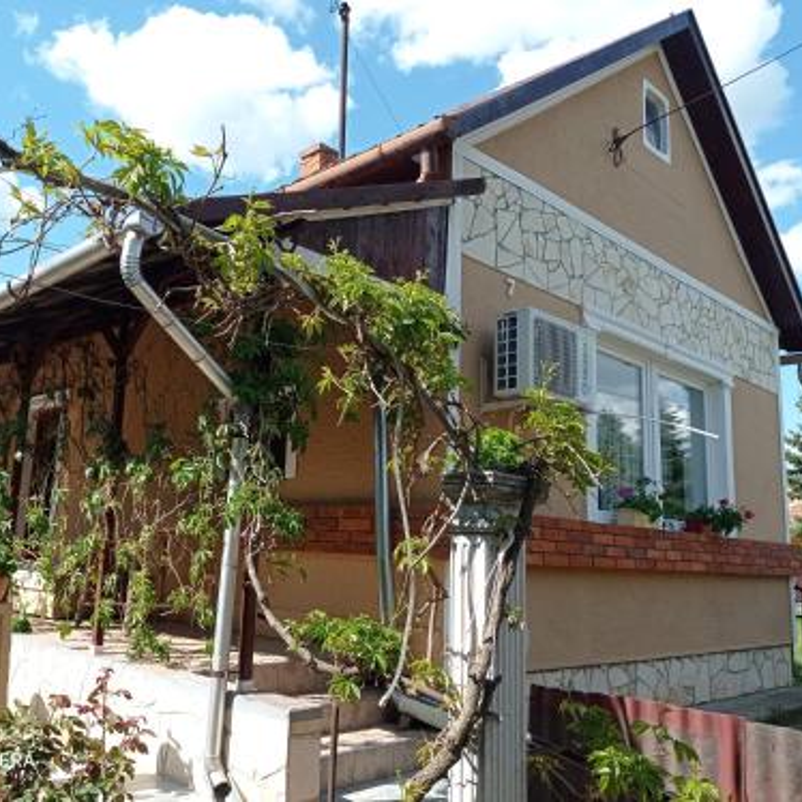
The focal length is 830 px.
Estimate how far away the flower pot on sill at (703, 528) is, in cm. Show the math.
Edge pixels: (685, 527), (717, 530)
True size ≈ 32.3 cm
Size in the image = √((717 − 685)² + (530 − 527)²) = 32 px
Distance from the camera = focal length × true size / size in the image = 830 × 32.3 / 32 = 837.8 cm
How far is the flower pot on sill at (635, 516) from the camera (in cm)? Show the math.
Edge pixels: (614, 518), (655, 524)
True size ≈ 37.7 cm
Size in the image = √((655 − 614)² + (524 − 518)²) = 41 px
Distance from the camera = focal length × true size / size in the image = 830 × 37.7 / 41 = 763.2 cm
